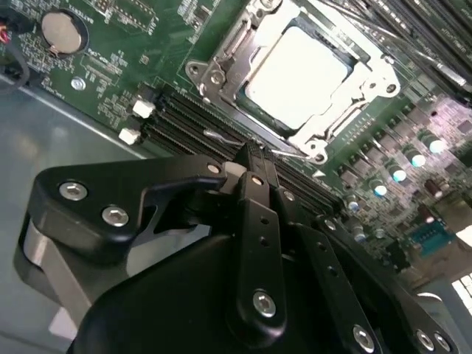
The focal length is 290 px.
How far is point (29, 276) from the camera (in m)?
0.077
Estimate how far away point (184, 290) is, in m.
0.064
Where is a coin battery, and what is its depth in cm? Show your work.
Position in the image: (61, 34)
Edge pixels: (44, 41), (83, 22)
Size in pixels = sqrt((83 - 44)**2 + (41 - 22)**2) = 43 px
True size ~ 2.3 cm
Distance from the camera = focal length * true size / size in pixels = 290 * 2.3 / 43 = 15.5 cm
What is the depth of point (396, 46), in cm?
14.8
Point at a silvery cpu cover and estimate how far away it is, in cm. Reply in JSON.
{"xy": [214, 78], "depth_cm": 15.9}
